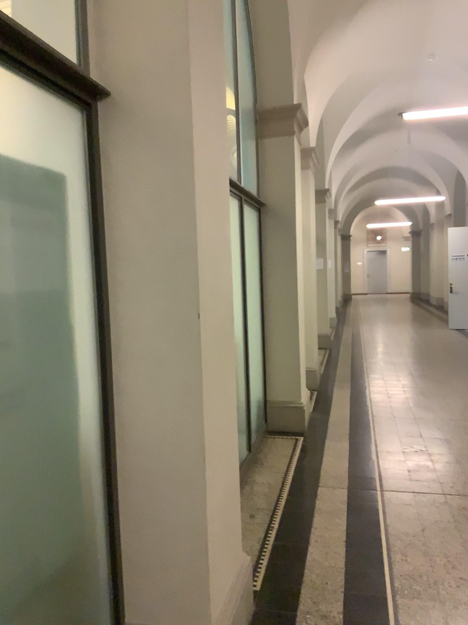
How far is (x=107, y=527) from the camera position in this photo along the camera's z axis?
188cm

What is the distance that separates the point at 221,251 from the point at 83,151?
58 cm

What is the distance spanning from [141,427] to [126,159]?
0.94 m

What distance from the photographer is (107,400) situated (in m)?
1.88

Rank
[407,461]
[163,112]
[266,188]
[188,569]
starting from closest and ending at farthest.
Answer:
1. [163,112]
2. [188,569]
3. [407,461]
4. [266,188]

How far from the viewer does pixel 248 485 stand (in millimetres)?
3736

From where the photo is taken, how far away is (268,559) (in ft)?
9.18

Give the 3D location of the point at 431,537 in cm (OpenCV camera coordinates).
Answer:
(113, 132, 297)

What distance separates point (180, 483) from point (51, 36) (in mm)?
1552

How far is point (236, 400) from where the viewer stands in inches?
108

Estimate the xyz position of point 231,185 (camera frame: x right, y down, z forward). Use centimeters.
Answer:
(-1, -91, 396)

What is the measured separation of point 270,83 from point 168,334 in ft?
12.0

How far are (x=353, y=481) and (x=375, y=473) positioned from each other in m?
0.22

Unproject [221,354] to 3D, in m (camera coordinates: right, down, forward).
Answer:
(-0.04, 0.18, 1.97)

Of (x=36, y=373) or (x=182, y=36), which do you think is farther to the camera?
(x=182, y=36)

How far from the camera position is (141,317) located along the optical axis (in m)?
1.82

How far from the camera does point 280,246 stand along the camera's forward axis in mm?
4988

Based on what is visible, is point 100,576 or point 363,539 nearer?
point 100,576

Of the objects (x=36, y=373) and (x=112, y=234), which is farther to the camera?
(x=112, y=234)

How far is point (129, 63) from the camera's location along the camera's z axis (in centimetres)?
176

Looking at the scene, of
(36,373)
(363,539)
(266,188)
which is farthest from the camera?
(266,188)

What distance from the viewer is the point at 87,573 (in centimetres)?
172

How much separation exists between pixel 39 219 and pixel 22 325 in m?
0.31
